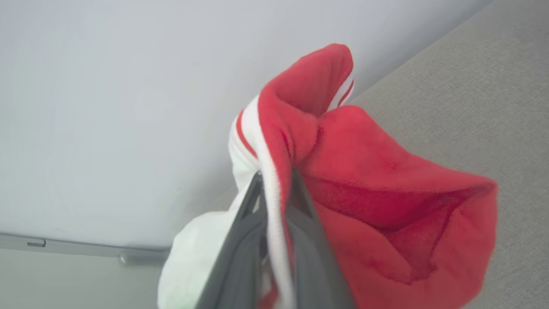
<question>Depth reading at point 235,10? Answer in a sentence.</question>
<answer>It's about 41.5 cm away.</answer>
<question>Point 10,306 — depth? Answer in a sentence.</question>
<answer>It's roughly 49.7 cm from the lens.</answer>
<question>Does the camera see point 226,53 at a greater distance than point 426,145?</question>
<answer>yes</answer>
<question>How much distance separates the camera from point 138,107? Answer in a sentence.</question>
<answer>The camera is 47.7 cm from point 138,107.</answer>
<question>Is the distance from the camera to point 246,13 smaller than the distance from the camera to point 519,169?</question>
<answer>no</answer>
